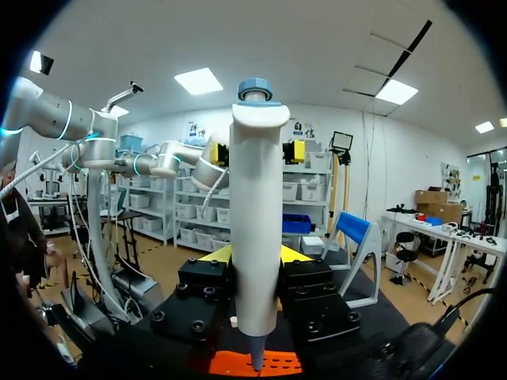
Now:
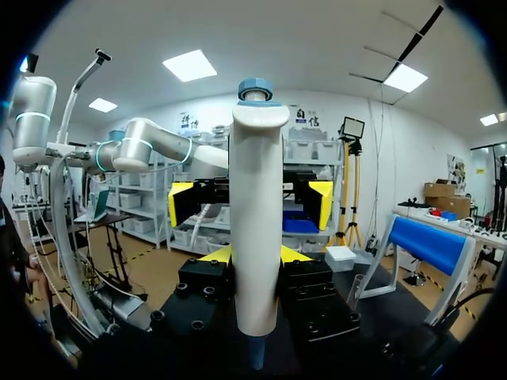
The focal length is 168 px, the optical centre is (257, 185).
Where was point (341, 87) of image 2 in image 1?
[336, 101]
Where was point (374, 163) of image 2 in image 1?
[365, 172]
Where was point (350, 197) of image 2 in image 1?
[339, 202]
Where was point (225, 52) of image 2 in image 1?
[230, 71]
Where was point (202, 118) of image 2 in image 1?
[208, 128]
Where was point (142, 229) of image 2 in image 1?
[150, 227]
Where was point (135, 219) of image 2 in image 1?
[144, 218]
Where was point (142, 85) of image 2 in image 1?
[154, 95]
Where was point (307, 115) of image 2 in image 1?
[304, 128]
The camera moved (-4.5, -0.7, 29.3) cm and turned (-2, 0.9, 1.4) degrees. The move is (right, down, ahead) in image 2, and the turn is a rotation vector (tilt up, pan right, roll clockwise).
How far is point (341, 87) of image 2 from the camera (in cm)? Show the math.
Match in image 1: (336, 101)
Lens distortion: too large to triangulate
Depth by eye ≈ 206.9 cm
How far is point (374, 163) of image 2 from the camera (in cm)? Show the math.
Match in image 1: (365, 172)
Lens distortion: too large to triangulate
Depth by eye ≈ 219.0 cm
